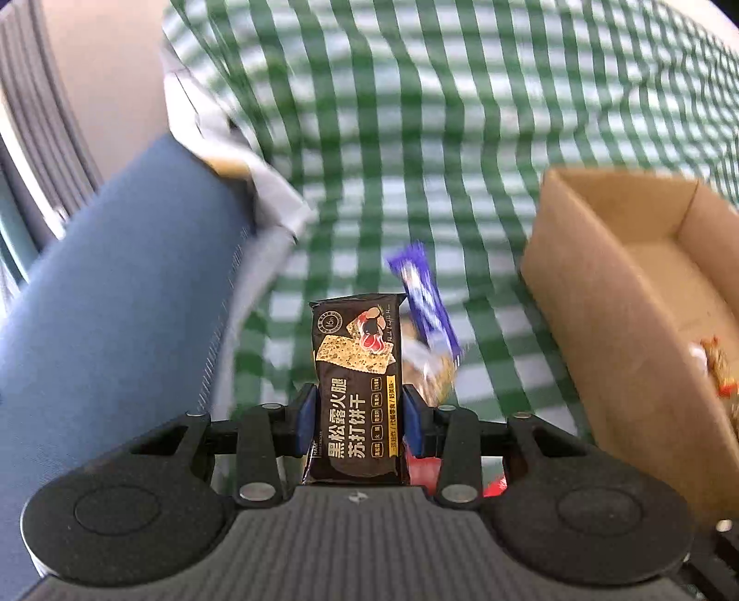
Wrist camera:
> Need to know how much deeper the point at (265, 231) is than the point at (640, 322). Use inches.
9 inches
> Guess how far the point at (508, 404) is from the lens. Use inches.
10 inches
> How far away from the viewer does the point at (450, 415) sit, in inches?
4 inches
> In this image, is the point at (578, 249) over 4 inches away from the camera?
yep
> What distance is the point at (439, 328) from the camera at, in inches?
10 inches
